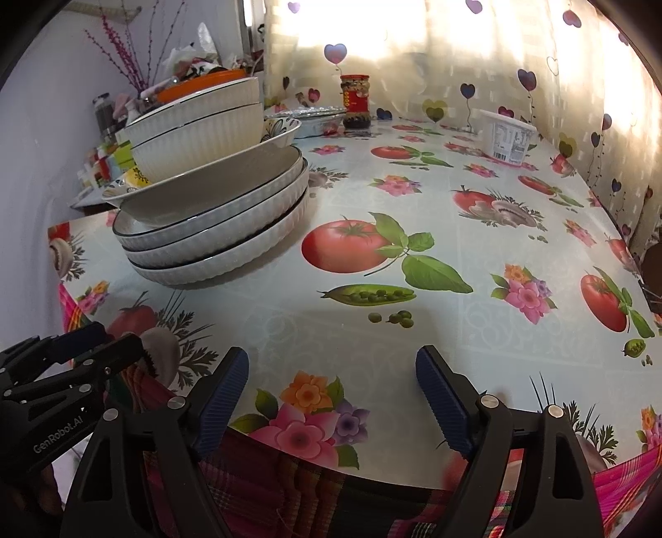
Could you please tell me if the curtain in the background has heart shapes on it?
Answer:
Yes, the curtain is decorated with heart shapes.
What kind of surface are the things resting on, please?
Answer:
They are on a table covered with a pale tablecloth printed with vegetables and flowers.
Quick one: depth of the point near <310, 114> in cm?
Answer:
39.5 centimetres
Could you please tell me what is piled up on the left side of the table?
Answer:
A stack of white dishes
